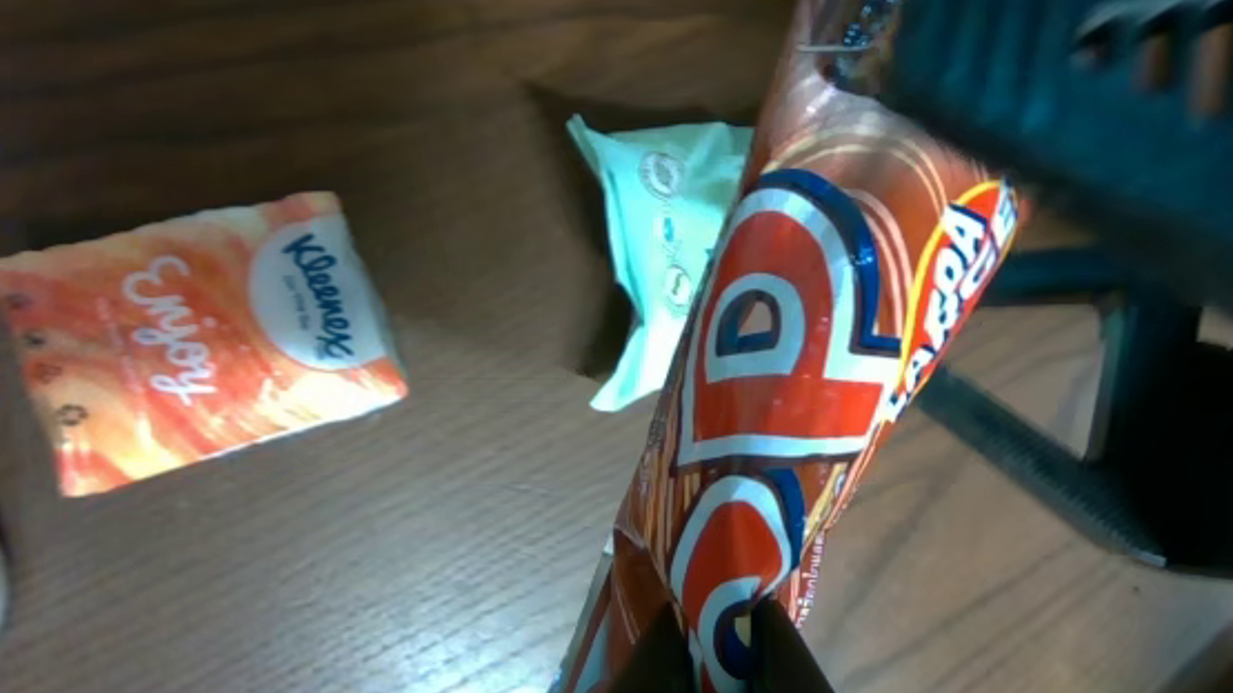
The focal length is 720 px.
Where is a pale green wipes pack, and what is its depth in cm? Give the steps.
Location: (665, 167)
Opposite edges: (646, 392), (658, 130)
Apparent size = √((658 − 646)² + (392 − 130)²) = 262 px
Physical size ≈ 7.5 cm
Depth = focal length × physical size ÷ apparent size = 720 × 7.5 ÷ 262 = 20.6 cm
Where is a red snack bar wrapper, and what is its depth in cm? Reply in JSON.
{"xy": [871, 223], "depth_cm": 7.4}
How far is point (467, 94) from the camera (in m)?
0.206
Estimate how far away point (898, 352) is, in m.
0.075
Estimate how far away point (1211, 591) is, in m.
0.357
